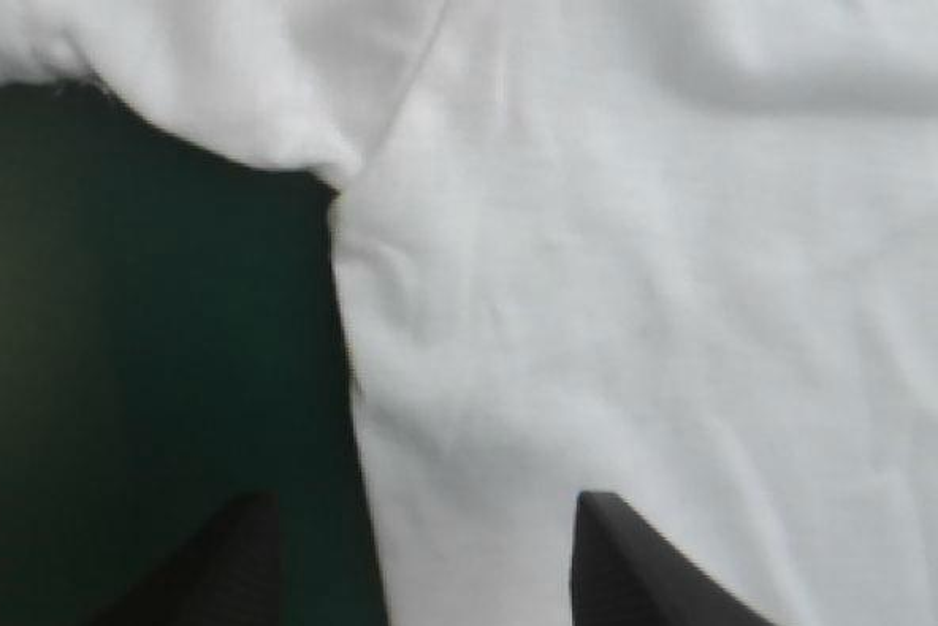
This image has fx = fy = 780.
What two moves in the plane at right angles to the fingers would put the TCP in line with the armpit at (339,181)? Answer in a sentence.
I'd say 1.5 centimetres to the left and 5.1 centimetres up.
What's the depth of the armpit at (339,181) in this frame? Answer in a sentence.
I'd estimate 12.9 centimetres.
